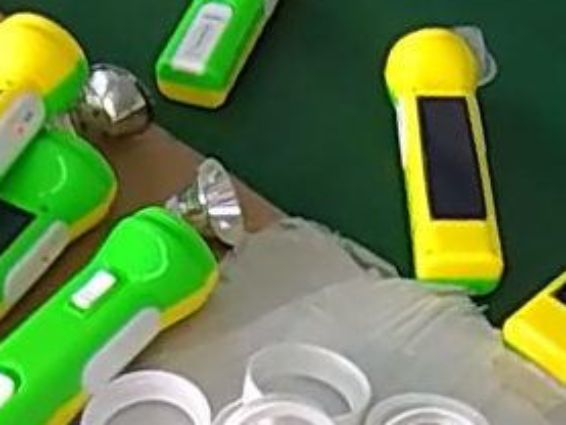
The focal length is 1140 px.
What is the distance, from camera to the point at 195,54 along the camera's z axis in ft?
2.108

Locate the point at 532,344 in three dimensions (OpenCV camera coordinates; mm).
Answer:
(112, 59, 509)

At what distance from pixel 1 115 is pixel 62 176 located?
4.3 centimetres

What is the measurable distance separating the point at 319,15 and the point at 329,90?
0.057m

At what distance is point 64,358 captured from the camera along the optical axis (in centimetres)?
47.4

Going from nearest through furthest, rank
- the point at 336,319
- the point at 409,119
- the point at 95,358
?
1. the point at 95,358
2. the point at 336,319
3. the point at 409,119

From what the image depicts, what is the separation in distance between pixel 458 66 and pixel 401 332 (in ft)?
0.517

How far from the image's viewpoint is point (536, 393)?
0.500 meters

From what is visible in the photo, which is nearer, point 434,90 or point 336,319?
point 336,319

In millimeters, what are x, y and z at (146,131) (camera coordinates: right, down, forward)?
(-73, -43, 616)

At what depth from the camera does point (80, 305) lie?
0.491 meters

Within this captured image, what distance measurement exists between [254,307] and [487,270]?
113 millimetres

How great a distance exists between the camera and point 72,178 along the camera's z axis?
21.48 inches

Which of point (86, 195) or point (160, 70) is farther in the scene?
point (160, 70)

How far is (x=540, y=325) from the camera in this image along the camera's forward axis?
0.511 meters

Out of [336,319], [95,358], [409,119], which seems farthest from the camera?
[409,119]

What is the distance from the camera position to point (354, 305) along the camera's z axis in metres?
0.541

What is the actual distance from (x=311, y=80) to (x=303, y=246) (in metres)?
0.184

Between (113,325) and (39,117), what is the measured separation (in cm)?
11.5

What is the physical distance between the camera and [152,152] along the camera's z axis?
619mm

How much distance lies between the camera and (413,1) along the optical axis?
74.0cm

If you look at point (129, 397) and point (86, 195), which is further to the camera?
point (86, 195)

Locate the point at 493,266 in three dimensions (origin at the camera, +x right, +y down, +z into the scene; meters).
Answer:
(0.100, 0.026, 0.541)
